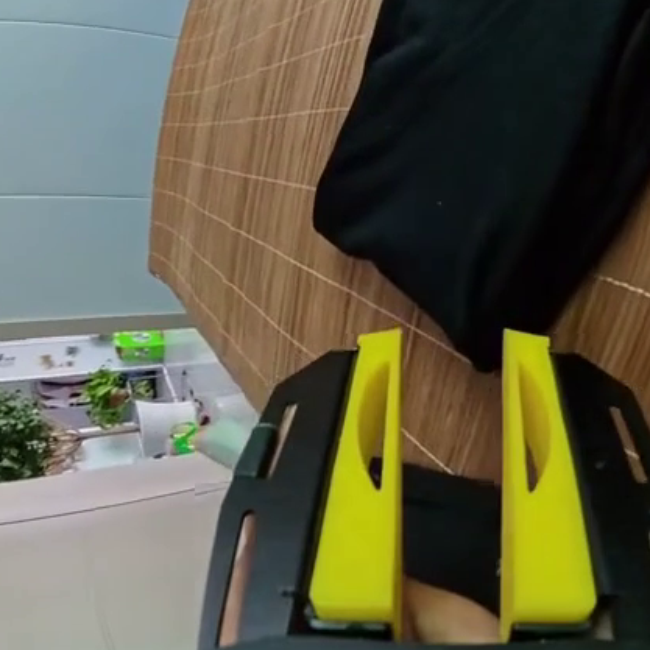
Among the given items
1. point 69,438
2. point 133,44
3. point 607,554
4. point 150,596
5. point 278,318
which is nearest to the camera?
point 607,554

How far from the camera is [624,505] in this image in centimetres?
6.2

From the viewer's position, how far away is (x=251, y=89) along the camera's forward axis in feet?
1.990

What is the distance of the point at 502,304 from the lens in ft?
0.688

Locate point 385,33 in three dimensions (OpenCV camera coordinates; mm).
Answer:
(34, -229, 304)

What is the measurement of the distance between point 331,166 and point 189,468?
271.8 centimetres

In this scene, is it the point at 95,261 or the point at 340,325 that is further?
the point at 95,261

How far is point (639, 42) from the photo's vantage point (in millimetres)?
142

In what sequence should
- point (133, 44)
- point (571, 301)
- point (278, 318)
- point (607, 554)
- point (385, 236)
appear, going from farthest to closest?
point (133, 44)
point (278, 318)
point (385, 236)
point (571, 301)
point (607, 554)

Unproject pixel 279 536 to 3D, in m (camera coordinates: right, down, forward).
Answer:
(-0.009, 0.037, 0.074)

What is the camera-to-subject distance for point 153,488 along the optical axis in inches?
96.99

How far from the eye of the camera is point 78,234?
1684mm

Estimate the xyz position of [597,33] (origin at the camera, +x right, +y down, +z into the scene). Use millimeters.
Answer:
(118, -143, 155)

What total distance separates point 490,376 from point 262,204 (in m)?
0.392

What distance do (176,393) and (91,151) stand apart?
296.0 cm

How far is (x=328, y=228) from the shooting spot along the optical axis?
0.346 meters

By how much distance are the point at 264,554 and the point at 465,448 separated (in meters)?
0.235

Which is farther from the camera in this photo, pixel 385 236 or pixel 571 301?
pixel 385 236

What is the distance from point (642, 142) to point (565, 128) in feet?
0.126

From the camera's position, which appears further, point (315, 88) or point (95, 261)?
point (95, 261)

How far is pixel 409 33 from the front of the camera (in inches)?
10.98

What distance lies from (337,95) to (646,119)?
305 mm

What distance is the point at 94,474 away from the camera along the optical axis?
2.487 metres
